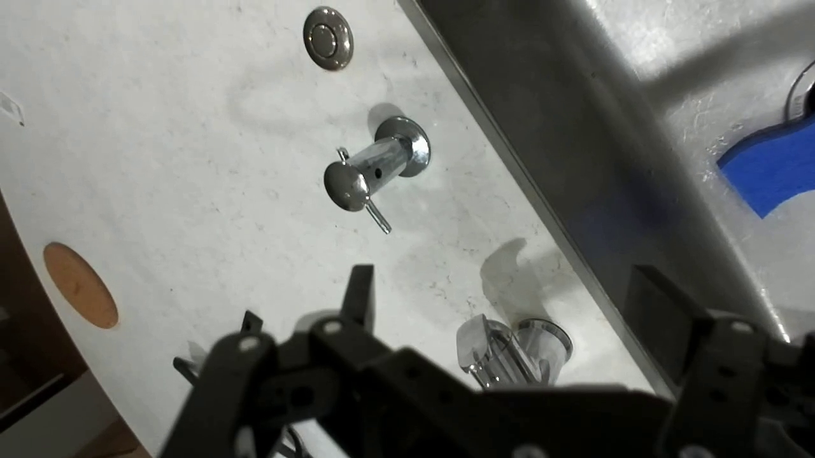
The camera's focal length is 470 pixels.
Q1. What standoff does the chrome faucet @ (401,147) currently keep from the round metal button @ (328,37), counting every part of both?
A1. ~5.3 cm.

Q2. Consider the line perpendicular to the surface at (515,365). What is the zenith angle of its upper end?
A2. ~88 deg.

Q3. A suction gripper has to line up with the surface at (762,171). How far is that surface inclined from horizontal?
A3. ~2 deg.

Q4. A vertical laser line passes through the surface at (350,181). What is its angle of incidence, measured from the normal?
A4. ~13 deg.

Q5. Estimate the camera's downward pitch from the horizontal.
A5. ~48 deg.

